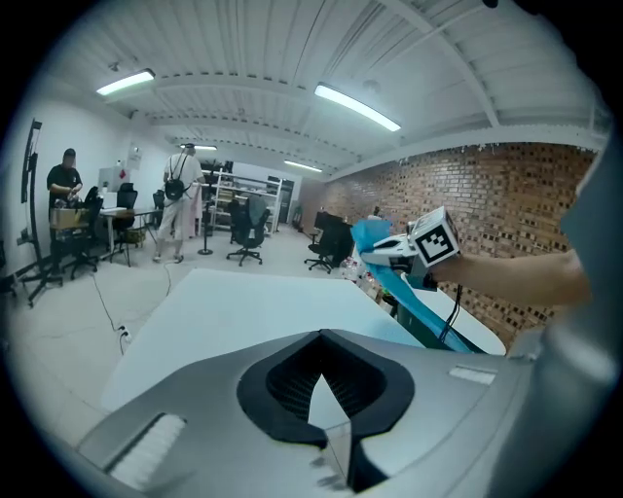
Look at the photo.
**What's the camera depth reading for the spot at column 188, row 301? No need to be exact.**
~36cm

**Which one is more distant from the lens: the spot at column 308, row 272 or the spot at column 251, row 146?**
the spot at column 251, row 146

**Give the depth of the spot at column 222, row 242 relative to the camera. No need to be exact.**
~319cm

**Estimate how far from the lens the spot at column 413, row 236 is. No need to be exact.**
~22cm

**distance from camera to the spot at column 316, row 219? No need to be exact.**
~404cm

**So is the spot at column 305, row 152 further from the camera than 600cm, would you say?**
nope

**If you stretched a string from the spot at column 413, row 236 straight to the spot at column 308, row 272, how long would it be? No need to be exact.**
~253cm

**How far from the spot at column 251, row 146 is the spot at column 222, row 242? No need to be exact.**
~324cm

